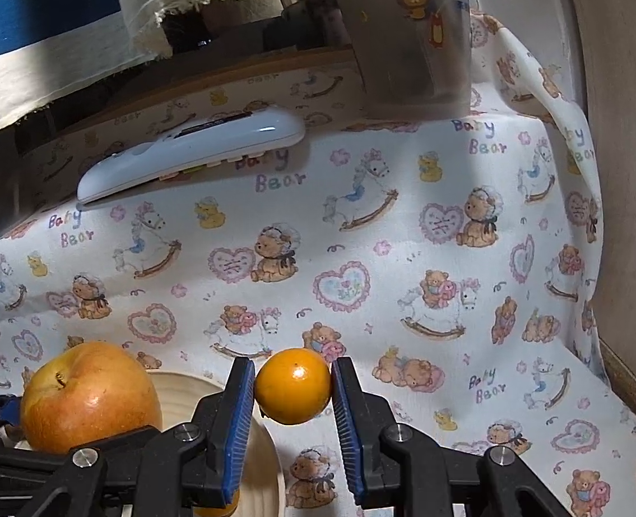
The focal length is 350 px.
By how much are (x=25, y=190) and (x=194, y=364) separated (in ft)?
0.694

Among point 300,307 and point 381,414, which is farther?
point 300,307

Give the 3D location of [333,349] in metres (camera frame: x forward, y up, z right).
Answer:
(0.227, -0.061, 0.011)

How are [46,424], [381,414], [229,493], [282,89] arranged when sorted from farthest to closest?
[282,89] > [46,424] > [381,414] > [229,493]

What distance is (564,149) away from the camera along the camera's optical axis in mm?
188

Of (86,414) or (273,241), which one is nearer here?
(86,414)

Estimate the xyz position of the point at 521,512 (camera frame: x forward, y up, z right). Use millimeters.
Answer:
(50, -54, 47)

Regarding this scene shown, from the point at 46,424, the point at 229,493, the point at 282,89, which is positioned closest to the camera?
the point at 229,493

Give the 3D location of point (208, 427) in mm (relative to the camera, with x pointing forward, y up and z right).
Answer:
(80, -45, -29)

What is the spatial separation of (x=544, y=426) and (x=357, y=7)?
0.954 feet

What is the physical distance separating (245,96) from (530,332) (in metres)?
0.304

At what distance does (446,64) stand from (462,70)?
1.3 centimetres

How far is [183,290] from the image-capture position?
8.07 inches

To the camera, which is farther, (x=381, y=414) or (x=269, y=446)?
(x=269, y=446)

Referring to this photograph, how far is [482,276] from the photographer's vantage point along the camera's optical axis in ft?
0.659

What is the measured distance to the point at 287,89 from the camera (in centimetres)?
27.1

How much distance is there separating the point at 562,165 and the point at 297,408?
235 millimetres

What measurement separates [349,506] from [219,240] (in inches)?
6.31

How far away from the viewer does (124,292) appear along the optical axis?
0.198m

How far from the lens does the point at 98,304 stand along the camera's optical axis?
0.199m

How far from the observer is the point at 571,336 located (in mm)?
220

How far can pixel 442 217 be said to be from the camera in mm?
200

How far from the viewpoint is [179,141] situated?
6.34 inches
